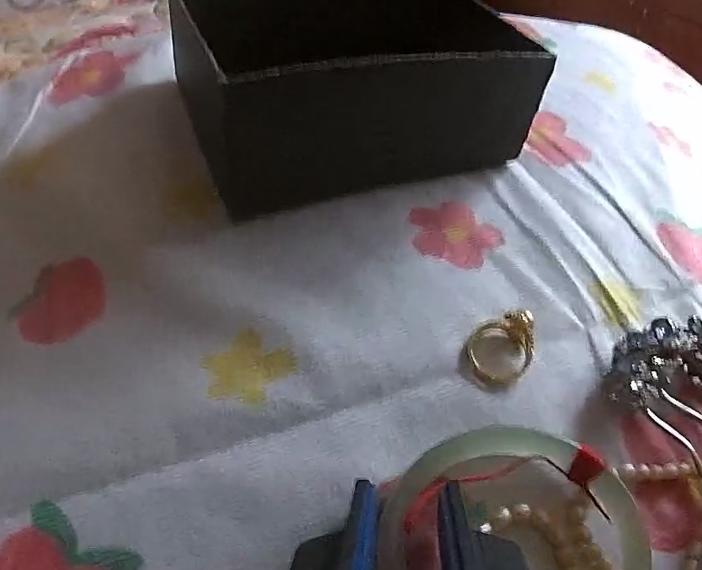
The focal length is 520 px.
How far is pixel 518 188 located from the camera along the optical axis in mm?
211

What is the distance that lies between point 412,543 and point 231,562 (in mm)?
45

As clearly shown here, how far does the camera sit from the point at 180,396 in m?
0.138

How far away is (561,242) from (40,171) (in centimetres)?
22.4

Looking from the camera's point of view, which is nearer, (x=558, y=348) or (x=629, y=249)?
(x=558, y=348)

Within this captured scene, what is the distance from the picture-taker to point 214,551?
11.2 cm

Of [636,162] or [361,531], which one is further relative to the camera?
[636,162]

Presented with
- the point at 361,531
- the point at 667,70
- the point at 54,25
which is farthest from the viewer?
the point at 54,25

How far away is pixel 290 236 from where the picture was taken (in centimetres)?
18.0

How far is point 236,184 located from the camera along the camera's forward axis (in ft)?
0.550

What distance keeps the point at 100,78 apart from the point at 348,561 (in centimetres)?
27.5

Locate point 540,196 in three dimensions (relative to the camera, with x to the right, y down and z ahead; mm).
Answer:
(80, -40, 210)

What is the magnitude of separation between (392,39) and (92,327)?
20.9cm

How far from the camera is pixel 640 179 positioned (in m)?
0.233

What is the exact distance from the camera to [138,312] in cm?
15.5

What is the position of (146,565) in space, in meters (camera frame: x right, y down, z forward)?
(-0.053, 0.066, 0.107)

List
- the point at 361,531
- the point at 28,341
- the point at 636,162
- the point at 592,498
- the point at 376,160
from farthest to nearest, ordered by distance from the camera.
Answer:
the point at 636,162 > the point at 376,160 > the point at 28,341 > the point at 592,498 > the point at 361,531

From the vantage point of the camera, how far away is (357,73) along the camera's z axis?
0.152 metres

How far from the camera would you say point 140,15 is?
95.5 cm

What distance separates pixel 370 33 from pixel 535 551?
0.255 metres

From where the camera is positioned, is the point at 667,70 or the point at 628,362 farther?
the point at 667,70

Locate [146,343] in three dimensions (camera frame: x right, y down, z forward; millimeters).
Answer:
(-62, 16, 148)

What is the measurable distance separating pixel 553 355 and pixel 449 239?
2.23 inches
